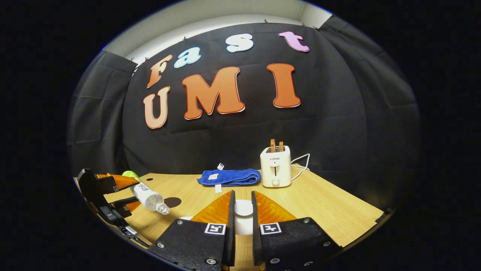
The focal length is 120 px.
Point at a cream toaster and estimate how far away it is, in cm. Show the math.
Location: (276, 166)
Endpoints: (260, 164), (291, 162)
Size in the image = √((291 − 260)² + (164 − 162)²) = 31 px
Actual size ≈ 10.9 cm
Depth = focal length × actual size / size in the image = 120 × 10.9 / 31 = 42.2 cm
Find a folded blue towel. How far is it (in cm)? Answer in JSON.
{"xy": [230, 177], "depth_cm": 51.2}
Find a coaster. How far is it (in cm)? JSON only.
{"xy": [173, 201], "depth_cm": 34.7}
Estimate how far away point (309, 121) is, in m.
0.537
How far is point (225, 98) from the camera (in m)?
0.590
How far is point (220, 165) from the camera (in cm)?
64.8
